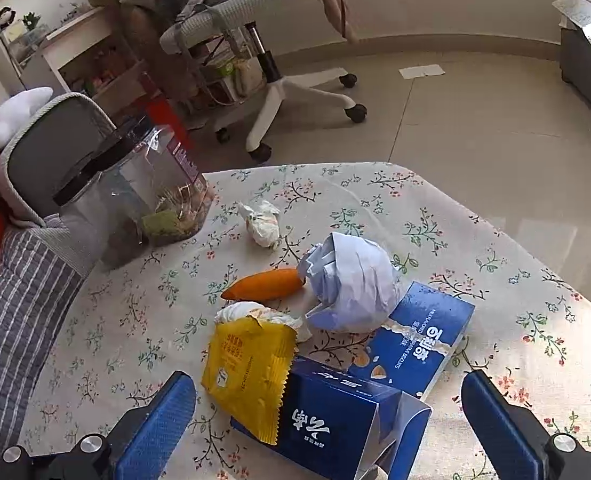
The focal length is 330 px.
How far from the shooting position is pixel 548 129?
0.70m

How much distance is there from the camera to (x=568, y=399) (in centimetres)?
14.3

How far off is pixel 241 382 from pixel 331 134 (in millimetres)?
907

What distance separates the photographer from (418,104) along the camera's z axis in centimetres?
95.9

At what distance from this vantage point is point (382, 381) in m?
0.20

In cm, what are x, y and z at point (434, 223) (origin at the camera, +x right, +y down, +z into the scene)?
(14.0, -1.9, 31.4)

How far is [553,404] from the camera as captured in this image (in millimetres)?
147

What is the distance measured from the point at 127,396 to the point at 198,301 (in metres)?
0.13

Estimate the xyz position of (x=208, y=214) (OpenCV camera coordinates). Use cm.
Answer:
(-12.0, -3.6, 44.2)

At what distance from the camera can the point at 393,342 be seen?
0.701ft

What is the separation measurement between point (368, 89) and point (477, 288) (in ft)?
3.54

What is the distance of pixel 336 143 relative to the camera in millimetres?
941

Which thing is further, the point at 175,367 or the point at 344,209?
the point at 344,209

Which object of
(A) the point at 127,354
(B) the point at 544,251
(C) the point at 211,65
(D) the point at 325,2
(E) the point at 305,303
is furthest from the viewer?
(C) the point at 211,65

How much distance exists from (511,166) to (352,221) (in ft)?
1.91

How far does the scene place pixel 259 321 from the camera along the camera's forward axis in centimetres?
21.2

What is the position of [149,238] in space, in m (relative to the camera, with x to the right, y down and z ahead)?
(-0.208, -0.008, 0.436)

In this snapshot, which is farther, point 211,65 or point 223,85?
point 223,85

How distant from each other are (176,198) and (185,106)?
1492mm

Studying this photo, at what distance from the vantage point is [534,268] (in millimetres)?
243

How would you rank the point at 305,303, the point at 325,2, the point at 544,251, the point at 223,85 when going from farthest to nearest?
the point at 223,85, the point at 325,2, the point at 544,251, the point at 305,303

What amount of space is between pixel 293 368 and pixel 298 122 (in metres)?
1.03

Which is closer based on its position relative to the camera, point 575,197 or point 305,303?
point 305,303
